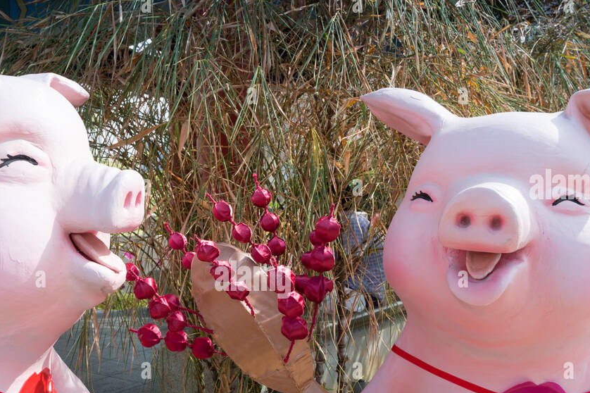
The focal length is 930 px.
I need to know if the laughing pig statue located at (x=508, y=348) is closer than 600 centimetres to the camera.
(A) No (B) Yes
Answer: (B)
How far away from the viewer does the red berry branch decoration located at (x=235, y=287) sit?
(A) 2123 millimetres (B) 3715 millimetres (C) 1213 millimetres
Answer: (A)
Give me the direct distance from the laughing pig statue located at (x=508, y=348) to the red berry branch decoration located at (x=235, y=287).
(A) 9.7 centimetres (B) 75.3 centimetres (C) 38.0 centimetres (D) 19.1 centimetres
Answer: (B)
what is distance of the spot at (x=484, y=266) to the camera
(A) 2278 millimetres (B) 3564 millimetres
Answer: (A)
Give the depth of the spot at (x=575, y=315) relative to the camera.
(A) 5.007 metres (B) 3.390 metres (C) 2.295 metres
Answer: (C)
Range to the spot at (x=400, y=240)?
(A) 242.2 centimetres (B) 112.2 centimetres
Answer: (A)
